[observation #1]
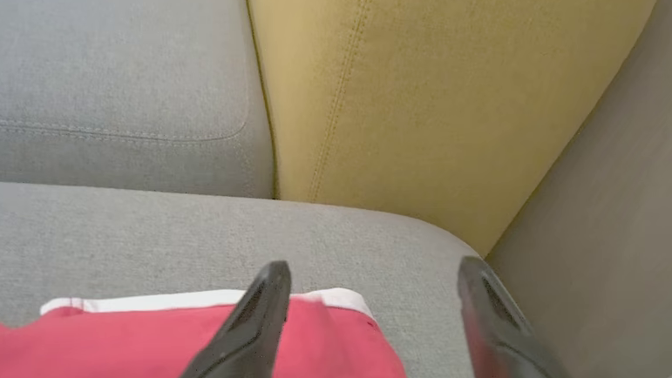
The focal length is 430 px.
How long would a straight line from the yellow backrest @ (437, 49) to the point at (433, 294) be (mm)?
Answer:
202
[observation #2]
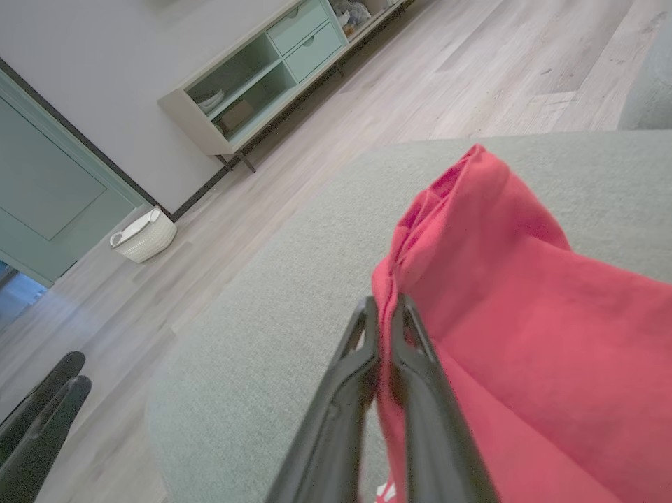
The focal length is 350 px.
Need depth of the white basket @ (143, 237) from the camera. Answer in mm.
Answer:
1926
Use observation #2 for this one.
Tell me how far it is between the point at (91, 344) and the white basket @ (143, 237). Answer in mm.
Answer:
576
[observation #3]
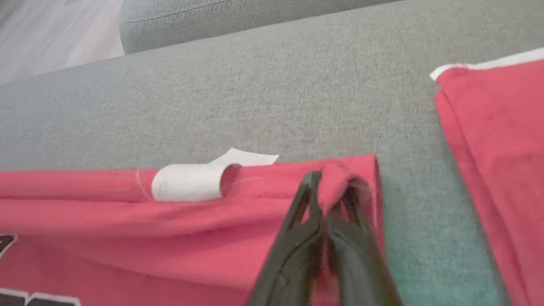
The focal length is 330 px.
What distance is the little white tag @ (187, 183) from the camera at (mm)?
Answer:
155
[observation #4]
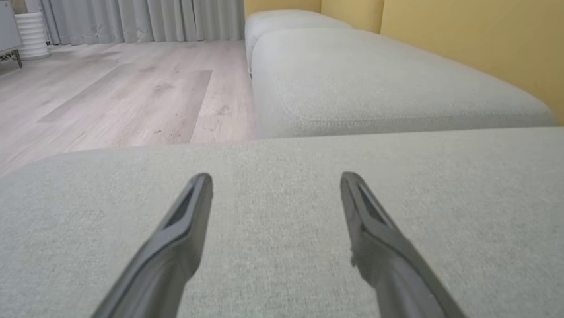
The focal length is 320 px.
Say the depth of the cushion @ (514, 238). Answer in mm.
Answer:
221
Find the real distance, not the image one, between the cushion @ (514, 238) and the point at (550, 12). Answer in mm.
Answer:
708
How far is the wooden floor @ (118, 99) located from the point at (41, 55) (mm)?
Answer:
1623
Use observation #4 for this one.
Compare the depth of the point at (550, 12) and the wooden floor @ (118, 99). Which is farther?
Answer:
wooden floor @ (118, 99)
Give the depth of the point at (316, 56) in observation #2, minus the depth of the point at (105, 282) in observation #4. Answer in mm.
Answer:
1866
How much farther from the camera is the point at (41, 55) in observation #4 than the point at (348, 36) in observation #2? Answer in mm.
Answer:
366
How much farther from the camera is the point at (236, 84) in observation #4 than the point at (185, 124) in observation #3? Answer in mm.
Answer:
1708
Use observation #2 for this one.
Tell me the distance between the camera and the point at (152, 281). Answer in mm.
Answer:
1761
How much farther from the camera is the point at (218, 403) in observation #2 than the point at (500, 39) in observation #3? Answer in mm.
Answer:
141
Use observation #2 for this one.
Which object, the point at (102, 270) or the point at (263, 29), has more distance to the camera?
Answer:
point at (102, 270)
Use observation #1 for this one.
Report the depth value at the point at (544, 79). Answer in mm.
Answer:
399
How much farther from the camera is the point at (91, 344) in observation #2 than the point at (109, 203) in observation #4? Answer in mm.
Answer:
1378
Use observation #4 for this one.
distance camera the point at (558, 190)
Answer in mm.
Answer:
269
